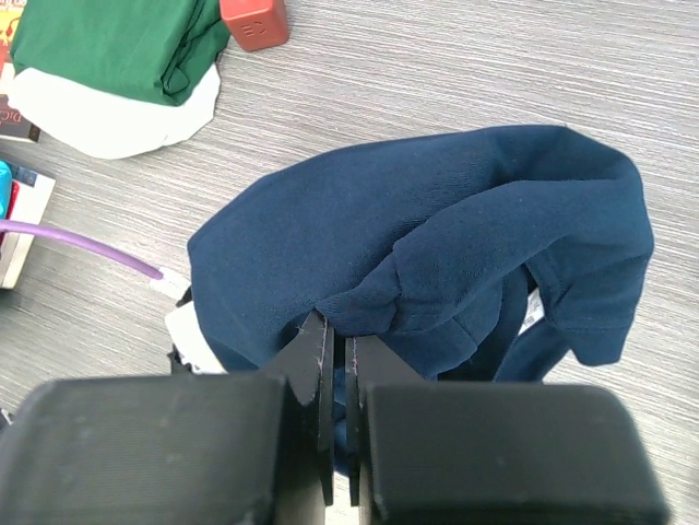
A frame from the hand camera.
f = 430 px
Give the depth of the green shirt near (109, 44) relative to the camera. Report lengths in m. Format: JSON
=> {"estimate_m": 0.464}
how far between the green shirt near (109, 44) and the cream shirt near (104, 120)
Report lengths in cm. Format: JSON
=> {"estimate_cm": 8.2}
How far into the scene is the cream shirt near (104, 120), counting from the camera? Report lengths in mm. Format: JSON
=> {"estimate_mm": 478}
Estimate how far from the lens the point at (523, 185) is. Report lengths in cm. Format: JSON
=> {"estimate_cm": 13.6}
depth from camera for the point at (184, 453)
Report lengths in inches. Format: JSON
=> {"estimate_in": 1.3}
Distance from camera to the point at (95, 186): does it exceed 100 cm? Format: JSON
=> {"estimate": false}
